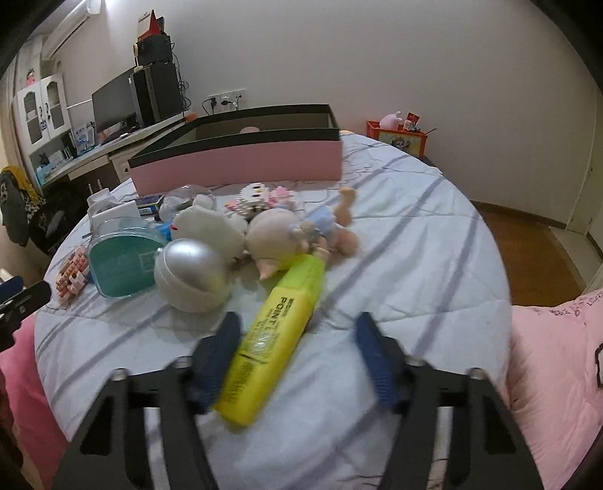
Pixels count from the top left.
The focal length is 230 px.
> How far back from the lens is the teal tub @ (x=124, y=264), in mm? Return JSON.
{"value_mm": 124}
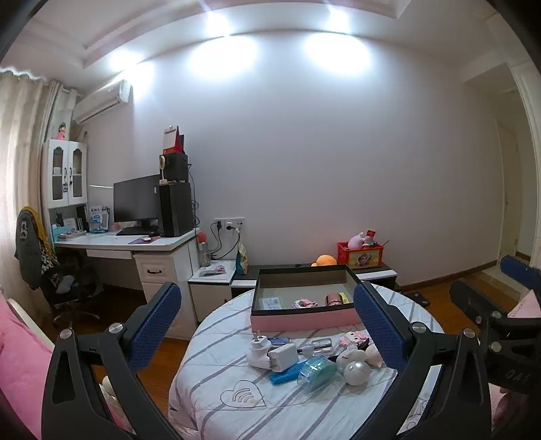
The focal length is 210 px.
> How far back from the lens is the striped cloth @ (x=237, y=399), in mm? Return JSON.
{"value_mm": 223}
